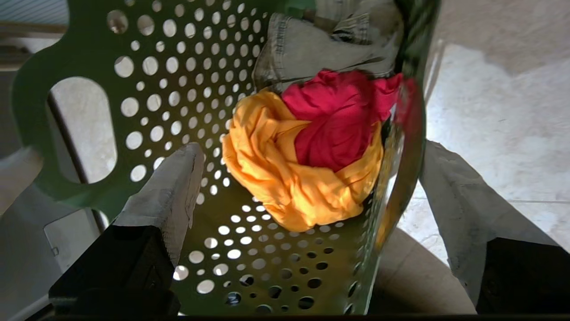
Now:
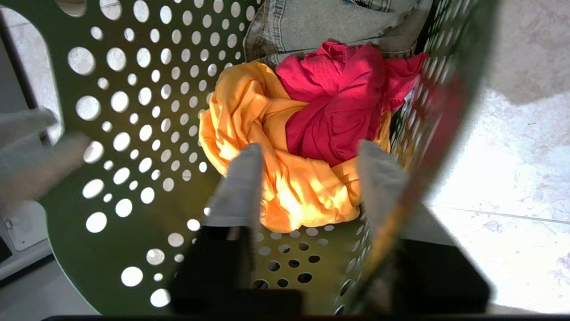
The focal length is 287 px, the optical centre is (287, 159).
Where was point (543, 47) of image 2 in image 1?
[500, 57]
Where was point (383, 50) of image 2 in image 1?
[368, 73]
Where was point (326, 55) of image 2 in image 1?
[321, 82]
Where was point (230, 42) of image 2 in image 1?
[241, 76]
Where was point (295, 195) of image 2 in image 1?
[307, 198]
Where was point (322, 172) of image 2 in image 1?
[327, 177]
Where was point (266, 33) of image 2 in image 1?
[271, 66]
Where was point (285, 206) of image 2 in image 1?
[299, 208]
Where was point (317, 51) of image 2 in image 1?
[314, 79]
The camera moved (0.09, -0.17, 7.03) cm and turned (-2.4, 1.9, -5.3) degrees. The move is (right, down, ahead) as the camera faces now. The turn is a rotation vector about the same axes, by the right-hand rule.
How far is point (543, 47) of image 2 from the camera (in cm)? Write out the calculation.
Match in image 1: (500, 57)
Lens distortion: small
Without the rotation = (500, 57) rotated by (2.4, -1.9, 5.3) degrees = (497, 66)
Shift in x = 497 - 543 = -46 px
Pixels from centre = 497 - 287 = 210 px
Depth = (focal length * move right - pixels from centre * move ahead) / shift = (287 * 0.09 - 210 * 7.03) / (-46) = (25.83 - 1476.3) / (-46) = -1450.47 / (-46) = 31.5 cm
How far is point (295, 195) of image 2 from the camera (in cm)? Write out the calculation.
Match in image 1: (307, 198)
Lens distortion: small
Without the rotation = (307, 198) rotated by (2.4, -1.9, 5.3) degrees = (294, 187)
Shift in y = 187 - 195 = -8 px, too small to triangulate
Estimated depth ≈ 31.5 cm
